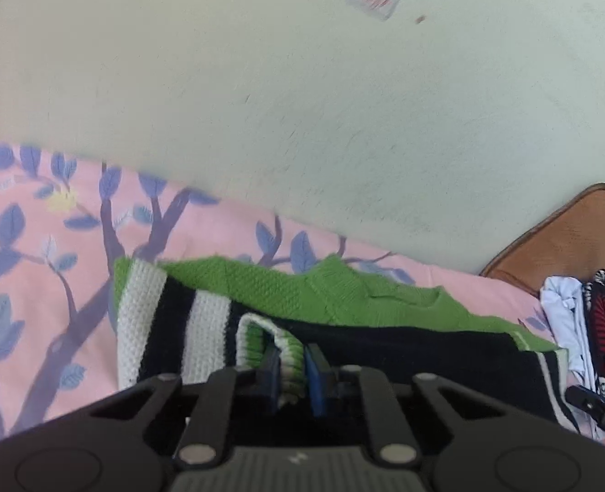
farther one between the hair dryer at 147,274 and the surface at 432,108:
no hair dryer in view
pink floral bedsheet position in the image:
15,278
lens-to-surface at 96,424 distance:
2.3 inches
